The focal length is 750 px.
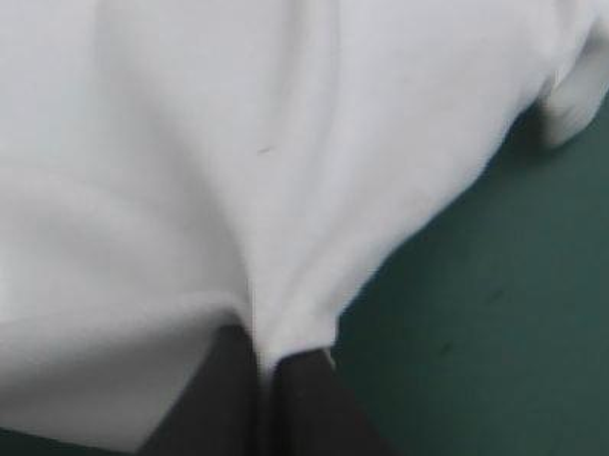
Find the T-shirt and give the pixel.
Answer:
(120, 127)

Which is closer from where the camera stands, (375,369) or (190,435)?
(190,435)

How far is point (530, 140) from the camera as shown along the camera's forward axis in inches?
14.15

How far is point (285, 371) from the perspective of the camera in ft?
0.336

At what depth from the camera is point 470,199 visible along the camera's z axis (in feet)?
1.174

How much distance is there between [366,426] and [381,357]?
10.45 inches

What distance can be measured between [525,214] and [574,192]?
24mm

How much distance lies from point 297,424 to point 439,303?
10.60 inches

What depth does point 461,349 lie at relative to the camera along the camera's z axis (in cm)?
34.8

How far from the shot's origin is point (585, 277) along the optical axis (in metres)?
0.349

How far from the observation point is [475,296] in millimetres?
351

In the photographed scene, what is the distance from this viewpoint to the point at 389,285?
35.5 cm

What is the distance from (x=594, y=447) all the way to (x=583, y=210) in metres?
0.102

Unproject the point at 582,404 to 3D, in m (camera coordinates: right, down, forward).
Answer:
(0.119, 0.075, 0.342)

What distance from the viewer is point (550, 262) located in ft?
1.150

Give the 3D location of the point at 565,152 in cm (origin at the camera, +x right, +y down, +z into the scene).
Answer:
(12.0, -3.5, 35.7)
